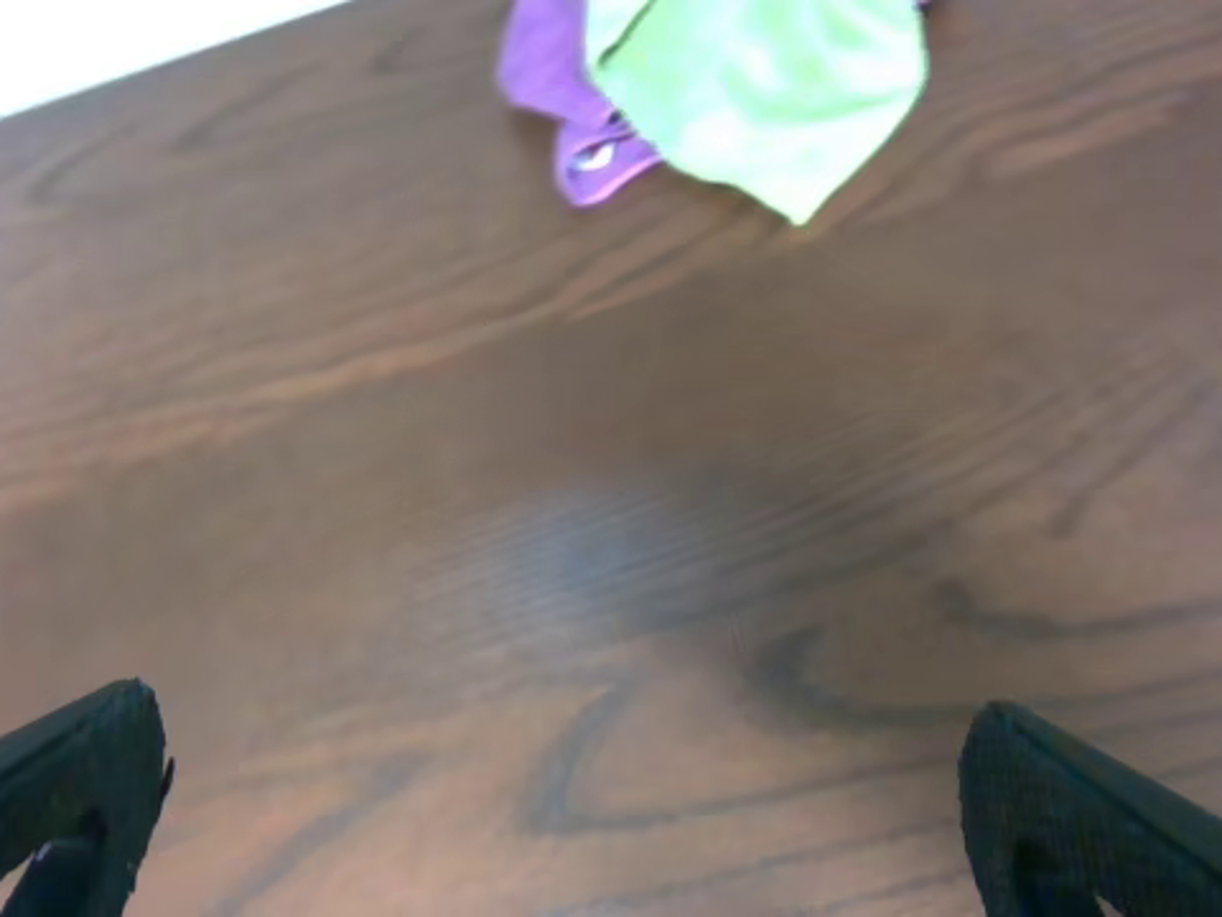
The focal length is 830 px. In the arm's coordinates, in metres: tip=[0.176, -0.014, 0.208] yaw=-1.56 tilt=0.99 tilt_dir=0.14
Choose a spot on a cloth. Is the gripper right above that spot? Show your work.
Cloth: at (765, 87)
Spot straight below the gripper: (682, 889)
Gap right in the image ≈ 0.072 m
Gap up in the image ≈ 0.362 m
Image right, in the arm's axes = (cos(yaw), sin(yaw)) = (cos(-1.56), sin(-1.56)) = (0.011, -1.000)
Image up, in the arm's axes = (-sin(yaw), cos(yaw)) = (1.000, 0.011)
Move = gap right * image right + gap up * image up = 0.072 * (0.011, -1.000) + 0.362 * (1.000, 0.011) = (0.363, -0.068) m
New position = tip + move = (0.176, -0.014) + (0.363, -0.068) = (0.539, -0.082) m
Length of the move = sqrt(0.363^2 + (-0.068)^2) = 0.369 m
Lined up (within 0.02 m)? 0.369 >= 0.02, so no
